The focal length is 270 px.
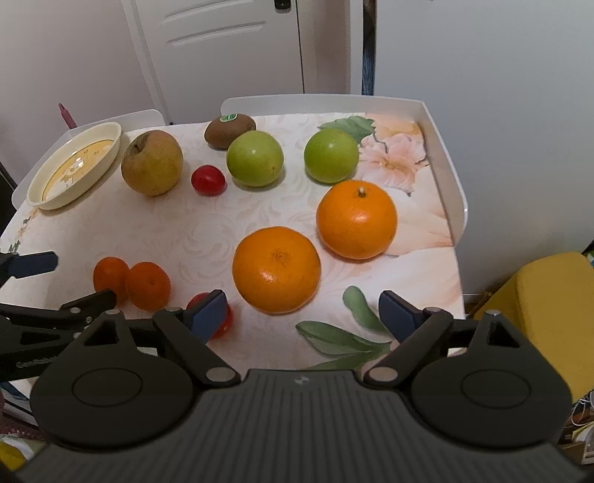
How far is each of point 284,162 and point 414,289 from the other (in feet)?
0.607

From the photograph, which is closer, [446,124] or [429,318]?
[429,318]

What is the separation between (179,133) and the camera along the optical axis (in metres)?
0.359

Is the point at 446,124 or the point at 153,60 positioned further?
the point at 153,60

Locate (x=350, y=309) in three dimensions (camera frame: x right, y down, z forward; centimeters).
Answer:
(3.4, 5.6, 18.4)

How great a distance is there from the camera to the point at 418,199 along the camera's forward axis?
244 mm

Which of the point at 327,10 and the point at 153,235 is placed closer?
the point at 153,235

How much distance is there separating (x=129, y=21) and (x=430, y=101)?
4.573ft

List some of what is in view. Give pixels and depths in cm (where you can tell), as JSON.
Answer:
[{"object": "kiwi", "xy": [230, 131], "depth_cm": 29.7}, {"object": "yellow stool", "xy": [553, 308]}, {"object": "yellowish apple", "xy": [152, 162], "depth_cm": 23.9}, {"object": "large orange", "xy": [277, 269], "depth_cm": 16.3}]

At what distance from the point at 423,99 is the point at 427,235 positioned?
27.1 cm

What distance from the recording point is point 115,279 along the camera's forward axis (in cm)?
18.1

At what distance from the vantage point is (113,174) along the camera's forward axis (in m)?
0.318

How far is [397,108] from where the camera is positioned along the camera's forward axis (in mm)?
314

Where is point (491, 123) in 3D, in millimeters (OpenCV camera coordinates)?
(328, -181, 368)

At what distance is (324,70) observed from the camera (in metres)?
1.056

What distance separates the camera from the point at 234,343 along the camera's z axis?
0.570ft

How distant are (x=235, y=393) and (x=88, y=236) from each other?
0.304m

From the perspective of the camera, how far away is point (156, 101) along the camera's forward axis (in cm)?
123.3
